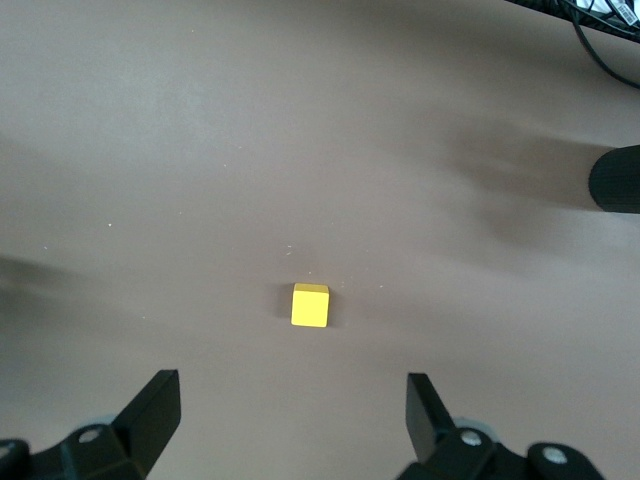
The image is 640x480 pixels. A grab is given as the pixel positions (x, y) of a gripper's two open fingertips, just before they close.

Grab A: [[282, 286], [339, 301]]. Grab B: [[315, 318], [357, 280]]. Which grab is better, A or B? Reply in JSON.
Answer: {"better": "A", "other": "finger_hits_object"}

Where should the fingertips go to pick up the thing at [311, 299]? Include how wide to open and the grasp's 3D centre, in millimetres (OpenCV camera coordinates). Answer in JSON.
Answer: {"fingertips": [[286, 300], [333, 304]], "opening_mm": 69, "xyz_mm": [-18, 90, 572]}

